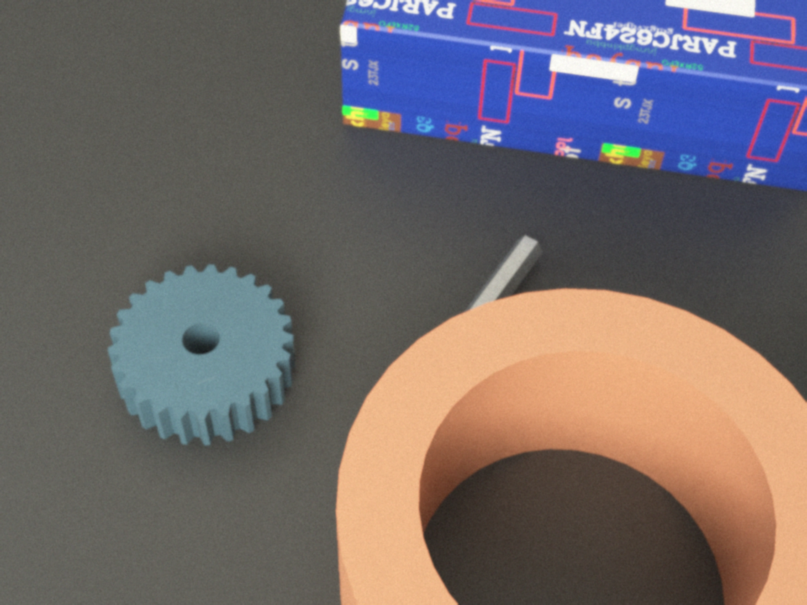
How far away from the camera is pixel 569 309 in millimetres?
303

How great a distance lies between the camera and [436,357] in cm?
29.4

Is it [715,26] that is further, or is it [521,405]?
[715,26]

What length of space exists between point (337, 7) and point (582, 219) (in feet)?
0.377

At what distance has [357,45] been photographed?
1.208ft

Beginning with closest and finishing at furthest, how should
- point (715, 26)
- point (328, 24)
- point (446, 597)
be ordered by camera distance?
point (446, 597), point (715, 26), point (328, 24)

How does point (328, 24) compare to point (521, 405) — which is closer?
point (521, 405)

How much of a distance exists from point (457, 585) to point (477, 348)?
61 mm

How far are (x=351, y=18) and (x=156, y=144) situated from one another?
7.4cm

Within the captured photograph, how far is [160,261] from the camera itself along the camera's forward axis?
36.7 centimetres

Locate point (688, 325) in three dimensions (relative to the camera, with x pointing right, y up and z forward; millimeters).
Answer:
(66, -5, 301)

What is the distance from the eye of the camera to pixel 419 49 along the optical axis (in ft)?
1.198

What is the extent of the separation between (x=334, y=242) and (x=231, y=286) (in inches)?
1.54

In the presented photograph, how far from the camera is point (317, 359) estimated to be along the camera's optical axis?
35.0 cm

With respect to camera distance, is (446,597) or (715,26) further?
(715,26)

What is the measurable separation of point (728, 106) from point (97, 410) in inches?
7.58

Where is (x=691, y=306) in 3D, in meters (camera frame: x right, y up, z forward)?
(0.081, -0.001, 0.362)

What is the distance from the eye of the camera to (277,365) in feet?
1.096

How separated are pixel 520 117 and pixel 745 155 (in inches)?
2.62

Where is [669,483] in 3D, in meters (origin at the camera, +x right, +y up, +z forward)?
(0.067, -0.046, 0.327)

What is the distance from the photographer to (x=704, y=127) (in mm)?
371

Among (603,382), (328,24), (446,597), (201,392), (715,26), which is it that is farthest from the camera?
(328,24)

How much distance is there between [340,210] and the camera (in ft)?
1.242
